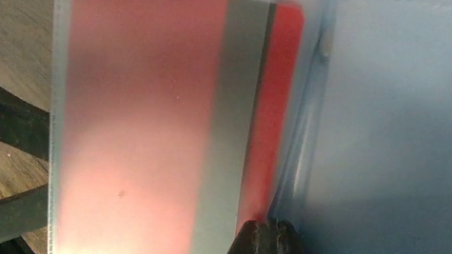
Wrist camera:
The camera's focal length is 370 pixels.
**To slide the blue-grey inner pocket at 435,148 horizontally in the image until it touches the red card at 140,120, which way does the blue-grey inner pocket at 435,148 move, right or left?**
left

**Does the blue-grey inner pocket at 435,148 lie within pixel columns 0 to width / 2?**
no

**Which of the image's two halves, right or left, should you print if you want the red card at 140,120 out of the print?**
right

